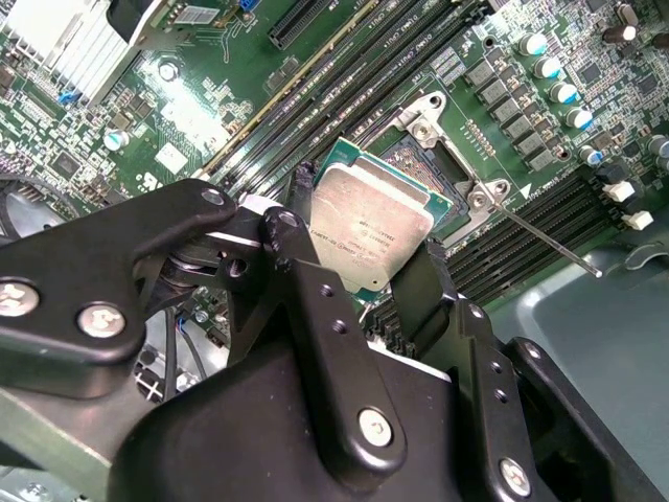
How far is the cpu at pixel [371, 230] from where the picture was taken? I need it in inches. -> 5.8 in.
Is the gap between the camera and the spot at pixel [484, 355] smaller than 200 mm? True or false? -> True.
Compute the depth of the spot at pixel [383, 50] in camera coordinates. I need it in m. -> 0.181 m.
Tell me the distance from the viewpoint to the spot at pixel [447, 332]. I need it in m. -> 0.114 m.
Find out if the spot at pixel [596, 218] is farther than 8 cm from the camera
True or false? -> True.
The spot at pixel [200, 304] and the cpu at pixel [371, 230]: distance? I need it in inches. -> 5.8 in.
